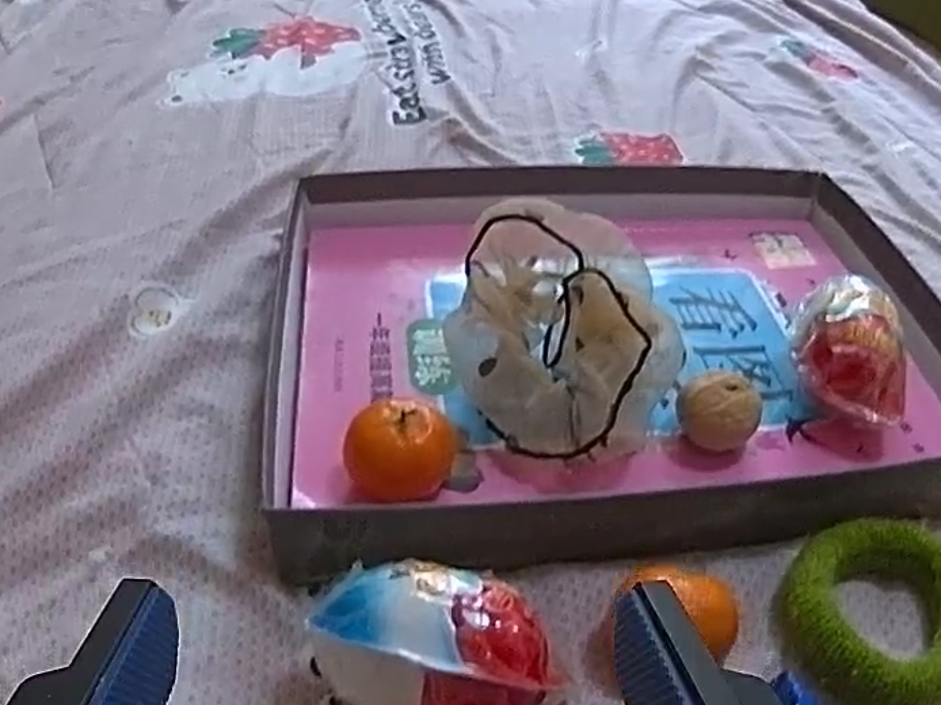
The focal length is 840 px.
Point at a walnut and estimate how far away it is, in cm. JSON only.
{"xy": [719, 411], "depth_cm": 29.1}
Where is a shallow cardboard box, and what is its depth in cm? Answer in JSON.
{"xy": [635, 526], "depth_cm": 26.5}
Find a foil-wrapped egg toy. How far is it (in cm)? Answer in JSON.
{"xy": [854, 346], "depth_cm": 29.1}
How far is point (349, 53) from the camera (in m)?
0.595
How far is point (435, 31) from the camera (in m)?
0.633
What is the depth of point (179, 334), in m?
0.359
